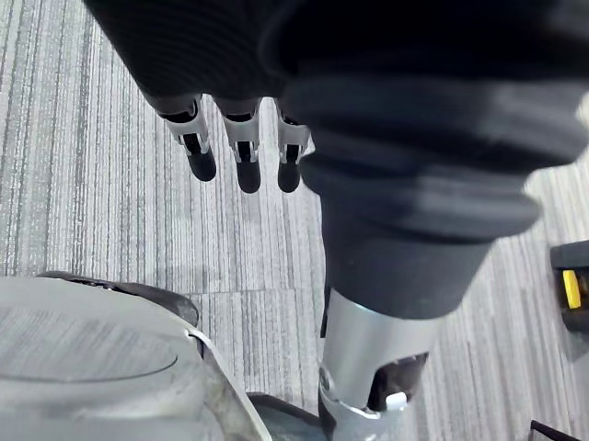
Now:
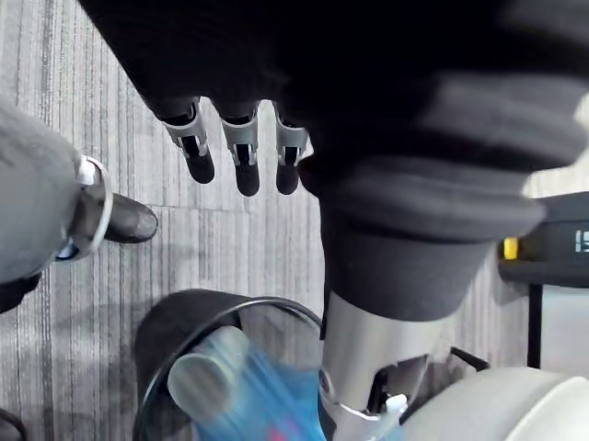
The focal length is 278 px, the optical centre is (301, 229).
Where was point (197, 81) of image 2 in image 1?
on the gripper
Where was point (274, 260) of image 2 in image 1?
hidden
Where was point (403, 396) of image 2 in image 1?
on the gripper
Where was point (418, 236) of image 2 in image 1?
on the gripper
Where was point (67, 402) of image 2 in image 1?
out of view
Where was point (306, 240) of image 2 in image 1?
hidden
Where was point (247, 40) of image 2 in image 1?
on the gripper
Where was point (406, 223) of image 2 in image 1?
on the gripper
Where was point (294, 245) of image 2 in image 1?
hidden
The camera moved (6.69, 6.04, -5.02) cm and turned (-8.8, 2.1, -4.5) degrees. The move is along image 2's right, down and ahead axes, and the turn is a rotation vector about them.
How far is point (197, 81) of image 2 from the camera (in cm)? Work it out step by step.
Same point in image 1: it moves with the camera, so can't triangulate
Depth ≈ 8.2 cm
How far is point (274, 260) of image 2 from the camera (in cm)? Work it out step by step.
Same point in image 1: hidden, so can't triangulate
Depth ≈ 57.8 cm
